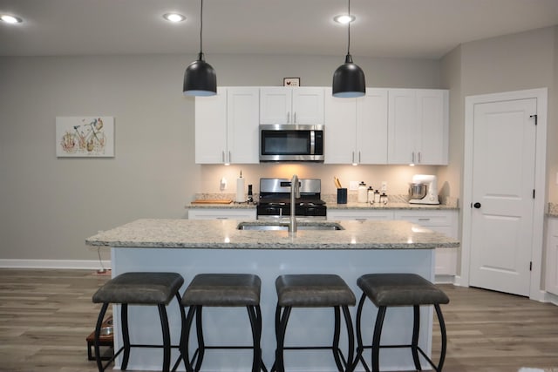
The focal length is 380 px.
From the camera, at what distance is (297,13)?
349 centimetres

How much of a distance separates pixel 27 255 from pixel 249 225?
378 centimetres

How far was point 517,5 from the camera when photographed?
3.28 m

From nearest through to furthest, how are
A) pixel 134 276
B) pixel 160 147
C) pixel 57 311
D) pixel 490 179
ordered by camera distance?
pixel 134 276, pixel 57 311, pixel 490 179, pixel 160 147

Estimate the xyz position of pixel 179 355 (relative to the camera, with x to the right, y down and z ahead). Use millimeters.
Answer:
(-629, 1072, 2414)

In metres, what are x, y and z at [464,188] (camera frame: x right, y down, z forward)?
(2.05, 0.03, 4.23)

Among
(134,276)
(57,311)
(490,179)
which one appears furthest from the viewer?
(490,179)

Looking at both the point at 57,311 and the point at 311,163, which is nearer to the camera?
the point at 57,311

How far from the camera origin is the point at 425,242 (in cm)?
211

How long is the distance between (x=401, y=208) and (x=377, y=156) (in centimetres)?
68

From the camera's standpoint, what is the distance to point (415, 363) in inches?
95.2

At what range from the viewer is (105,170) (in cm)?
489

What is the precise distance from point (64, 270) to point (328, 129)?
12.2 feet

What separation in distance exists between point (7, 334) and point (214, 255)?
6.33 ft

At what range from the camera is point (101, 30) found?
3977mm

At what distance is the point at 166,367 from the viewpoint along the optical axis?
2.05 m

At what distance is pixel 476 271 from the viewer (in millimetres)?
4191

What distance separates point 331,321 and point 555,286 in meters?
2.62

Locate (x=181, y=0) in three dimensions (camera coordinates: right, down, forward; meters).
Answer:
(-0.82, -1.57, 3.24)

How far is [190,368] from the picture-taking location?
2.09 m

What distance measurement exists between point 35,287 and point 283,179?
3000mm

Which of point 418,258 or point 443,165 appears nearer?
point 418,258

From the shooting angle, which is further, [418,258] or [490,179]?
[490,179]
